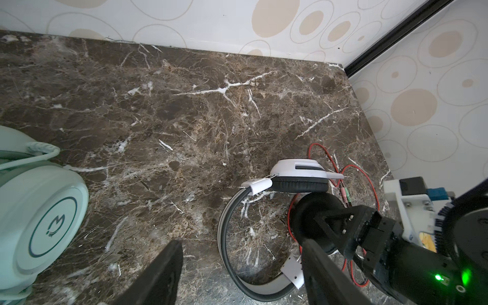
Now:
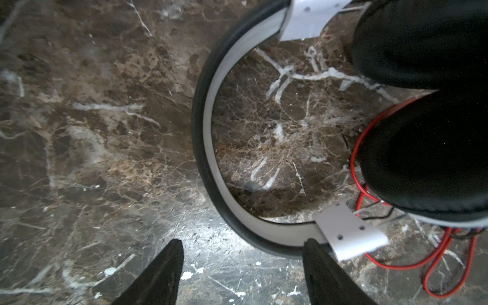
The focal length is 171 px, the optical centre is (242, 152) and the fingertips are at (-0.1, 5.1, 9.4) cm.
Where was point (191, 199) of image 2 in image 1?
[220, 293]
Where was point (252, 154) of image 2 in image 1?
[243, 250]
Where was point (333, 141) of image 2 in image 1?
[277, 224]
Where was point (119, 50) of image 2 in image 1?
[169, 226]
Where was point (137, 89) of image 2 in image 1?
[180, 241]
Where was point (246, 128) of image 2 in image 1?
[236, 237]
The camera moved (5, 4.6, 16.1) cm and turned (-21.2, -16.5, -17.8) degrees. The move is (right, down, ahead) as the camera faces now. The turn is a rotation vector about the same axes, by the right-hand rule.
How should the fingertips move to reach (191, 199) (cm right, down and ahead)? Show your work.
Match in image 1: (220, 293)
Lens distortion: small
With the camera's turn undone = (220, 293) rotated by (21.2, 16.5, 17.8) degrees = (244, 204)
Disparity in x = 244 - 191 = 53 px
Pixels from centre = 244 - 242 = 2 px
Depth = (focal length × move right - pixels from centre × move ahead) / disparity = (171 × 5 - 2 × 16.1) / 53 = (855 - 32.2) / 53 = 822.8 / 53 = 15.5 cm
Right of the camera ≈ -4.6 cm
Down from the camera ≈ 3.9 cm
Offset = (right, down, depth) - fingertips = (-4.6, 3.9, 15.5) - (-0.1, 5.1, 9.4) = (-4.5, -1.2, 6.1) cm
Is that point where the fingertips would close? no
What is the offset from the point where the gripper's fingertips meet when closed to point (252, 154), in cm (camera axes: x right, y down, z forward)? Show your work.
Match in image 1: (243, 250)
Lens distortion: small, but non-square pixels can throw off triangulation
Estimated depth ≈ 15.2 cm
Right of the camera = (x - centre x) × depth / focal length = (252 - 242) × 15.2 / 171 = 0.9 cm
Down from the camera = (y - centre y) × depth / focal length = (154 - 152) × 15.2 / 171 = 0.2 cm
Offset = (right, down, depth) - fingertips = (0.9, 0.2, 15.2) - (-0.1, 5.1, 9.4) = (1.0, -4.9, 5.8) cm
Is that point where the fingertips would close? no
